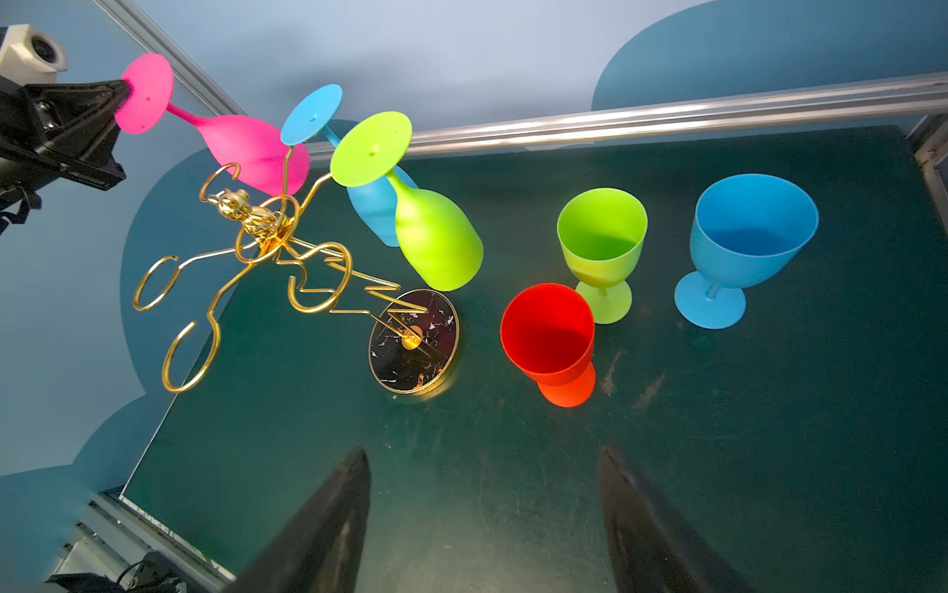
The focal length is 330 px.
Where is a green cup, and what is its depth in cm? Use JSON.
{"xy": [604, 219], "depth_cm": 37.3}
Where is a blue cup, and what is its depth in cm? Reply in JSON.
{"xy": [755, 215], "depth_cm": 32.5}
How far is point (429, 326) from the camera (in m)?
0.516
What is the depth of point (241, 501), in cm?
51.2
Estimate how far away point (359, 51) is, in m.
0.565
